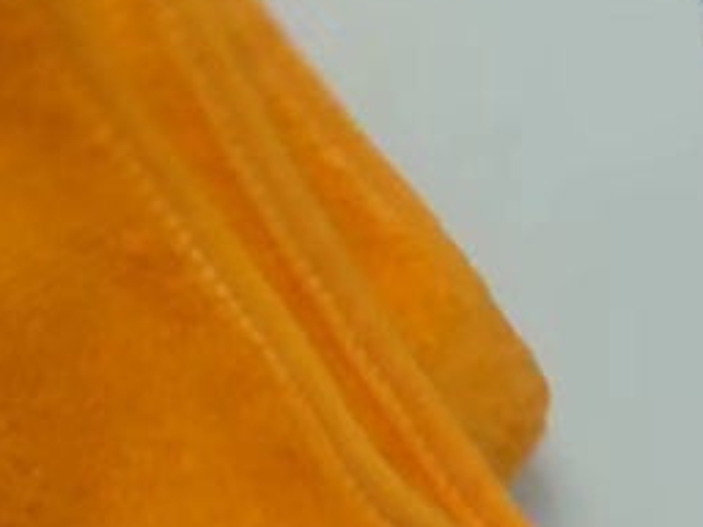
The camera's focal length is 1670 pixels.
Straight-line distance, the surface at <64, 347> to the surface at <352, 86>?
Roughly 70 mm
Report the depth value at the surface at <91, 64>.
Roughly 237 mm
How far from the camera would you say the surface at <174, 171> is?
Roughly 238 mm
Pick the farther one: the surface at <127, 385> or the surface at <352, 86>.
The surface at <352, 86>
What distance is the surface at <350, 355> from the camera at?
Roughly 237 mm
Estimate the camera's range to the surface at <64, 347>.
Roughly 227 mm
